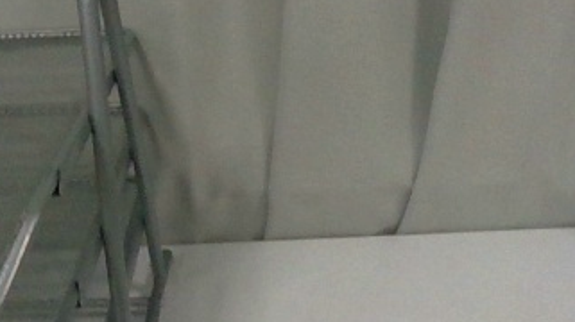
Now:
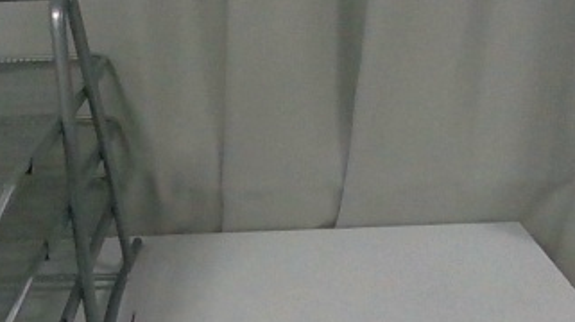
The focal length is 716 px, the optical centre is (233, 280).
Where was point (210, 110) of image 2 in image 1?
[259, 96]
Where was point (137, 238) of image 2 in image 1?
[166, 249]
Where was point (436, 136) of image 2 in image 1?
[527, 127]
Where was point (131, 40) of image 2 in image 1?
[165, 9]
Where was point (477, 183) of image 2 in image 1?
[569, 182]
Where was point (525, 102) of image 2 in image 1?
out of view
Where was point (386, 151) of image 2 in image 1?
[467, 145]
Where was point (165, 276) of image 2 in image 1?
[204, 297]
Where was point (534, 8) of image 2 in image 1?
out of view
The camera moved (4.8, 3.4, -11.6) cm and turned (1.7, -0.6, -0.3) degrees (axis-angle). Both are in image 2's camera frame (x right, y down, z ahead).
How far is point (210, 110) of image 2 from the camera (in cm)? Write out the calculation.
In image 1: (259, 96)
Lens distortion: small
Without the rotation = (259, 96) rotated by (-1.7, 0.6, 0.3) degrees = (267, 119)
Shift in x = 267 - 210 = 57 px
Pixels from centre = 267 - 233 = 34 px
Depth = (focal length * move right - pixels from centre * move ahead) / shift = (716 * 4.8 - 34 * (-11.6)) / 57 = (3436.8 - (-394.4)) / 57 = 3831.2 / 57 = 67.2 cm
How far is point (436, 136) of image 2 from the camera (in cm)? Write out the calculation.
In image 1: (527, 127)
Lens distortion: small
Without the rotation = (527, 127) rotated by (-1.7, 0.6, 0.3) degrees = (535, 150)
Shift in x = 535 - 436 = 99 px
Pixels from centre = 535 - 233 = 302 px
Depth = (focal length * move right - pixels from centre * move ahead) / shift = (716 * 4.8 - 302 * (-11.6)) / 99 = (3436.8 - (-3503.2)) / 99 = 6940 / 99 = 70.1 cm
